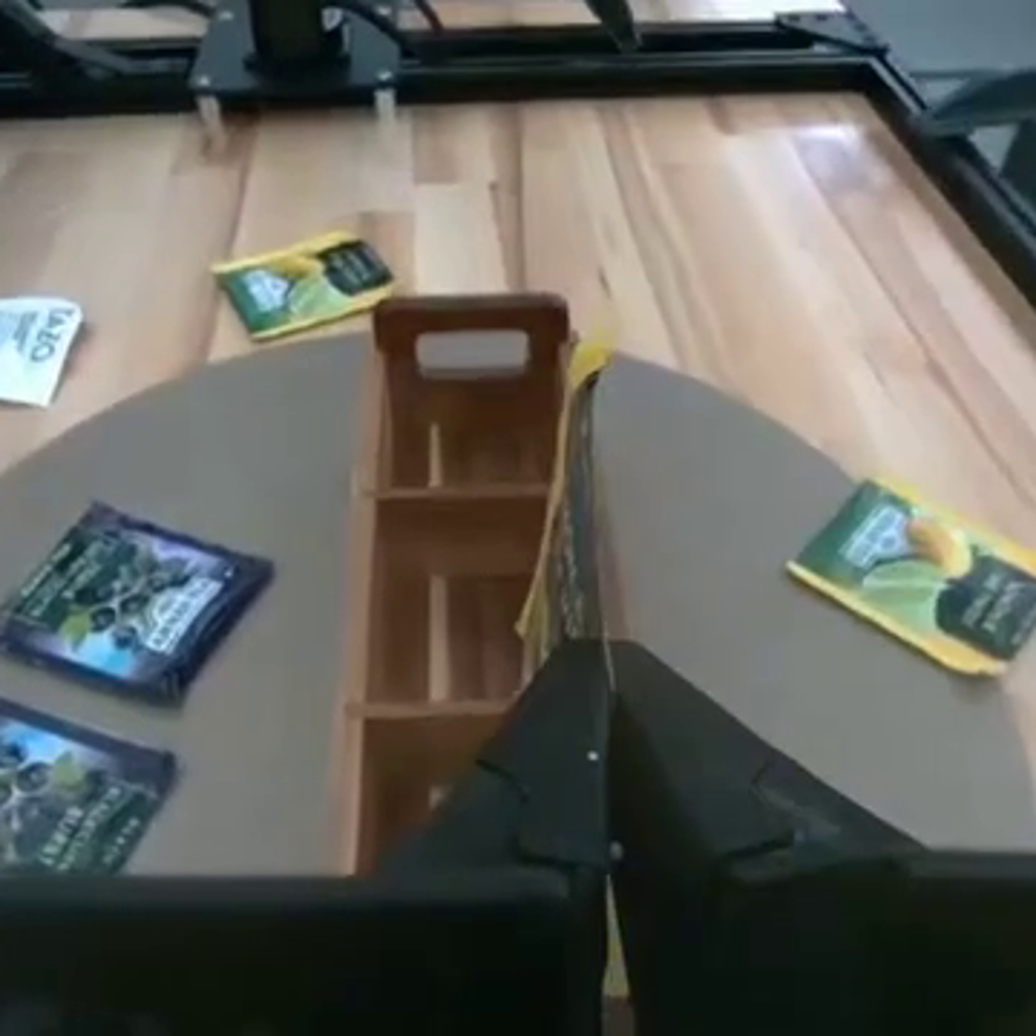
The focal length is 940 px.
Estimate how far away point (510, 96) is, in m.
0.591
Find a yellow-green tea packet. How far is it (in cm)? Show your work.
Position in the image: (956, 588)
Endpoints: (835, 516), (1031, 630)
Span in pixels = √((1031 − 835)² + (630 − 516)²) = 227 px
Physical span ≈ 7.4 cm
Distance = focal length × physical span ÷ span in pixels = 940 × 7.4 ÷ 227 = 30.6 cm
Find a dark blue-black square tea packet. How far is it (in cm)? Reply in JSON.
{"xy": [125, 608], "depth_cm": 30.9}
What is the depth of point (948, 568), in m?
0.325
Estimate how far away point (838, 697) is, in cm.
29.7
